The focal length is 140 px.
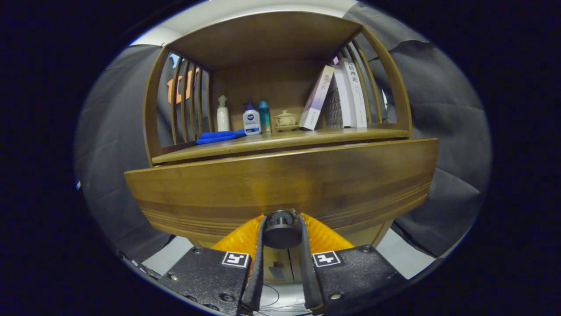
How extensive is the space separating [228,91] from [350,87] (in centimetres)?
48.3

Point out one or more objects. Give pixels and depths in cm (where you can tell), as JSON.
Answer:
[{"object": "drawer", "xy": [280, 184]}, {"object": "round knob", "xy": [281, 233], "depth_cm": 10.2}]

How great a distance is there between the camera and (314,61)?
1.580ft

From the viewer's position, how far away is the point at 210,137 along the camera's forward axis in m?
0.414

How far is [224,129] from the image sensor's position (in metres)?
0.507

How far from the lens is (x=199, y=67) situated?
355 millimetres

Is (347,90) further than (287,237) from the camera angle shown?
Yes

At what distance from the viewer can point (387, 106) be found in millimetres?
704

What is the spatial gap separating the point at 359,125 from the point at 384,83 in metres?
0.686

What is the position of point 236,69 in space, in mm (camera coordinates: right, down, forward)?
(-215, -467, 482)

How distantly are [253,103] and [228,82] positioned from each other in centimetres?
17.9

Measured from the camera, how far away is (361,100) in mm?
333

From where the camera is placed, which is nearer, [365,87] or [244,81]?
[365,87]

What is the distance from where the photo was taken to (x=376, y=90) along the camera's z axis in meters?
0.265

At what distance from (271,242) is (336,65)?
20.87 inches

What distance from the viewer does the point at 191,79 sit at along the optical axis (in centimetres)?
32.4

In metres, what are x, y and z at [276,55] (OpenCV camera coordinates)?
(-0.032, -0.500, 0.429)

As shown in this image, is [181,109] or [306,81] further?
[306,81]
